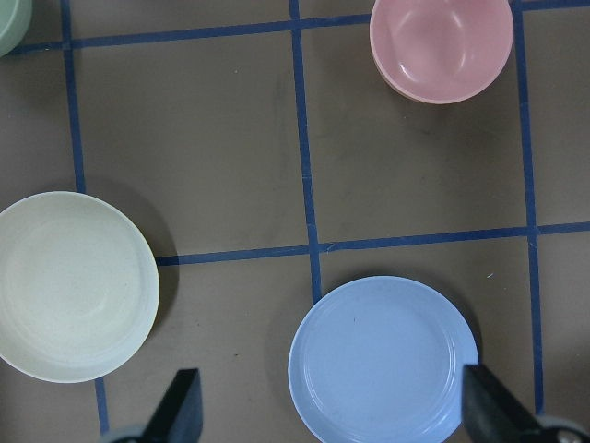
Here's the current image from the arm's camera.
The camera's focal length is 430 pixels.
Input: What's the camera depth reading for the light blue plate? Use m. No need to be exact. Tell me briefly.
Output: Seen from the camera, the light blue plate lies at a depth of 0.47 meters.
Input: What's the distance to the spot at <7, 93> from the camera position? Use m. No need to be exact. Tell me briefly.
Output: The spot at <7, 93> has a depth from the camera of 0.46 meters.
